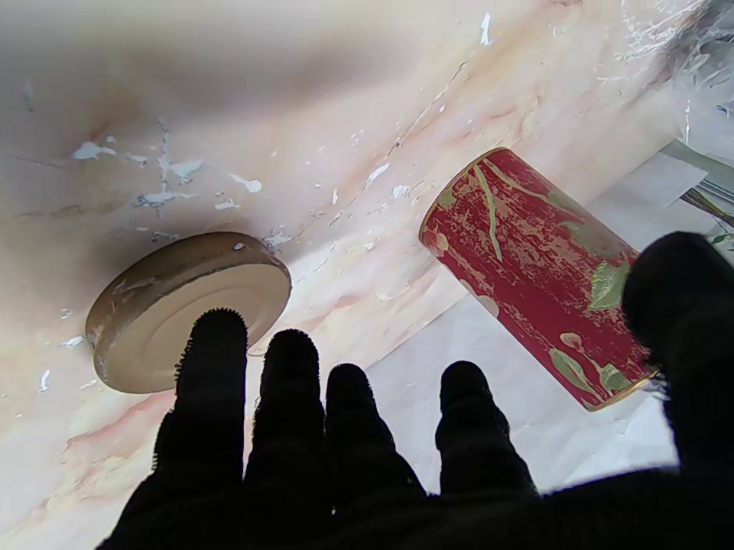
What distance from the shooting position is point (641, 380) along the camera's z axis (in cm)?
23.8

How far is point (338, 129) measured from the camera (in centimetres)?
18.1

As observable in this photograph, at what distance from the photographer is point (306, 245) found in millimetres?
230

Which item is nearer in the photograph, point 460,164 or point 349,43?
point 349,43

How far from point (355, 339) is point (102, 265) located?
0.282 meters

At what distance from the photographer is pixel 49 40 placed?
94 millimetres

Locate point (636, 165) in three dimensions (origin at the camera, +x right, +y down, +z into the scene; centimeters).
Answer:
(43.8, -17.9, 69.0)

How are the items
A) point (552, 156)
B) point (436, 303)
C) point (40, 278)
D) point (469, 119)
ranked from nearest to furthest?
1. point (40, 278)
2. point (469, 119)
3. point (552, 156)
4. point (436, 303)

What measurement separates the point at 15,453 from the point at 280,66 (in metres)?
0.213

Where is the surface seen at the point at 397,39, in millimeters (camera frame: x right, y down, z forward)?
(12, -94, 166)

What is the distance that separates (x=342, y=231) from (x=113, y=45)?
6.12 inches

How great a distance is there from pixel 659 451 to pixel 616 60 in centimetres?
43.9

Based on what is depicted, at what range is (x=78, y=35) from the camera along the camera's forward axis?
9.6cm

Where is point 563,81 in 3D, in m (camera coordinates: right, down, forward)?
(0.140, -0.139, 0.302)

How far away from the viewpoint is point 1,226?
116 mm

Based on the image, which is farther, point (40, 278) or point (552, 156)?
point (552, 156)

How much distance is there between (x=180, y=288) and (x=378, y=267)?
18.0cm

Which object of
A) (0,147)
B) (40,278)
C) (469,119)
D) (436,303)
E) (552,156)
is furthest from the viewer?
(436,303)

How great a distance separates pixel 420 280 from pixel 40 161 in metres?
0.335

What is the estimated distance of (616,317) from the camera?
24.2 cm

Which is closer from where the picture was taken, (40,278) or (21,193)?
(21,193)

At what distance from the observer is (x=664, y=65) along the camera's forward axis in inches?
16.97

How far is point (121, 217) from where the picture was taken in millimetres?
140
